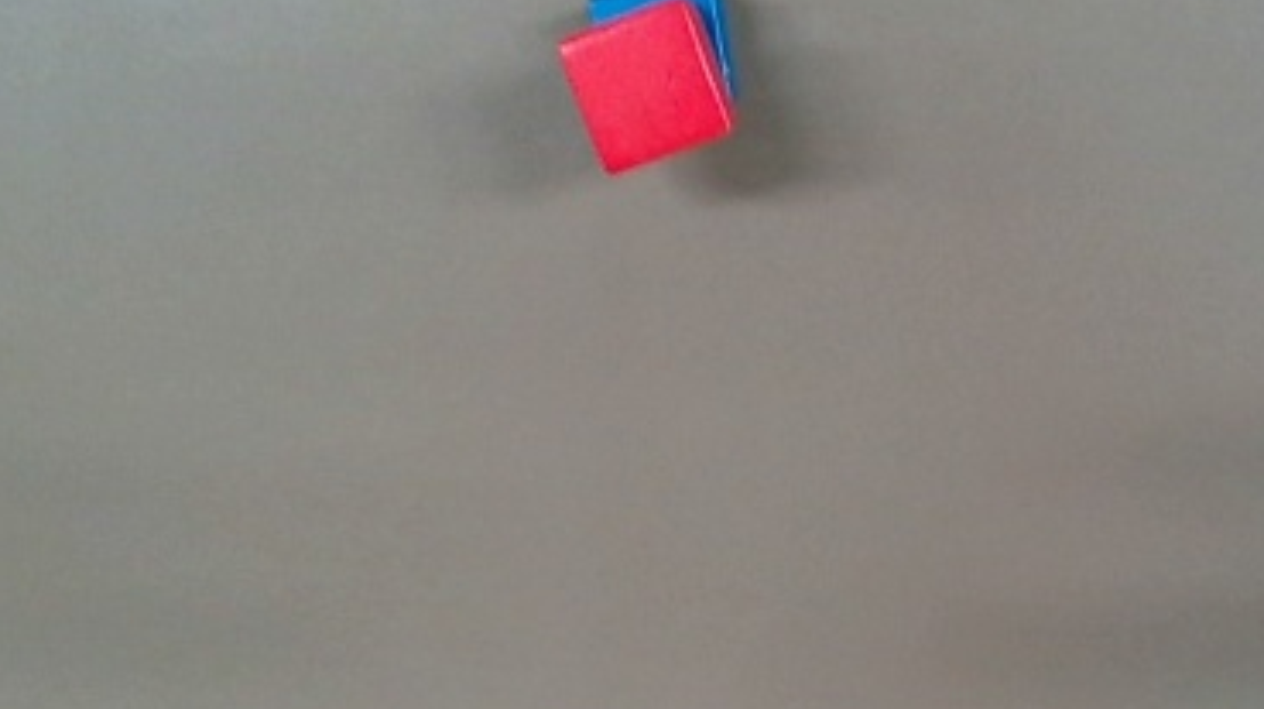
Let me know the depth of the blue block located at x=621, y=5. Give it in centimetres.
Roughly 50.9 cm.

What's the camera's distance to the red block located at x=645, y=87? Give it in centimetres.
Roughly 46.7 cm.

Does the red block located at x=645, y=87 measure less than 10 cm from side to side?
Yes.

